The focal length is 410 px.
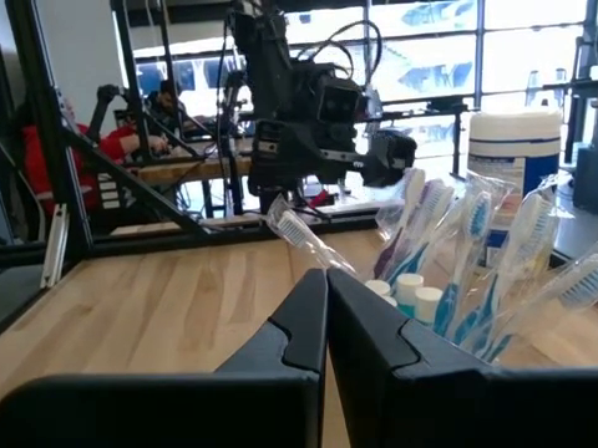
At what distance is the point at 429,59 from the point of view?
431.0cm

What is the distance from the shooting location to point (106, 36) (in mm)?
3259

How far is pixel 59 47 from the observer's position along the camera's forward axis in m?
3.267

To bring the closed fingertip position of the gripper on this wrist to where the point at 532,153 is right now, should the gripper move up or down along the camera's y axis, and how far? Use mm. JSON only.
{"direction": "up", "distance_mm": 99}

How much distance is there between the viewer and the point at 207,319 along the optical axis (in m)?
0.500

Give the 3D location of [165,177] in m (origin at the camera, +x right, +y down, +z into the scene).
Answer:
(-0.565, -0.198, 1.696)

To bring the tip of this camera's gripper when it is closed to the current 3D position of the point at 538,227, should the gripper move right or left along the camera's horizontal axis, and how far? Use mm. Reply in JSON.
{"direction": "right", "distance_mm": 137}

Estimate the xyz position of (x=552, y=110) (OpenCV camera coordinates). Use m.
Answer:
(0.299, -0.134, 0.474)

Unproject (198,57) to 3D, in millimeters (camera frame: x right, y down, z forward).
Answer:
(-916, -1520, 3654)

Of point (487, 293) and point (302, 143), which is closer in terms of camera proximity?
point (487, 293)

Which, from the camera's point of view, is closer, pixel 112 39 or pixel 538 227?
pixel 538 227

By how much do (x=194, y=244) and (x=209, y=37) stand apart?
11.829ft

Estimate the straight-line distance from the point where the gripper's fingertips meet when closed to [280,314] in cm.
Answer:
3.5

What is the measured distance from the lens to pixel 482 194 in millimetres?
262

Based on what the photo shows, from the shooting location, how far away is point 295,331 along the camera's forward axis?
7.0 centimetres

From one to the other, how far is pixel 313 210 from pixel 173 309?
1.159 ft

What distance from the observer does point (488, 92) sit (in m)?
4.137

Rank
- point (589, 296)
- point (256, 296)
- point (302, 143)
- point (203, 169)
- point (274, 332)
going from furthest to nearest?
1. point (203, 169)
2. point (256, 296)
3. point (302, 143)
4. point (589, 296)
5. point (274, 332)

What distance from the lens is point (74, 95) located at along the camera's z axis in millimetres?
3364

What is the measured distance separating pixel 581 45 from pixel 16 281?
4.473 metres

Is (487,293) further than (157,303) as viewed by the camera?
No

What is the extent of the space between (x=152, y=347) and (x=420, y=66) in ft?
14.959

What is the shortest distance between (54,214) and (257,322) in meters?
0.446

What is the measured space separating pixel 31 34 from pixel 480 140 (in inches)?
26.82

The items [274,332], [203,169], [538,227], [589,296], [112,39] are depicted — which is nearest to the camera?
[274,332]

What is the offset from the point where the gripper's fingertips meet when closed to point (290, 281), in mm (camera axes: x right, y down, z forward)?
(-21, 65, 471)

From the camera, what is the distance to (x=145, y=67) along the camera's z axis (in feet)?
10.915
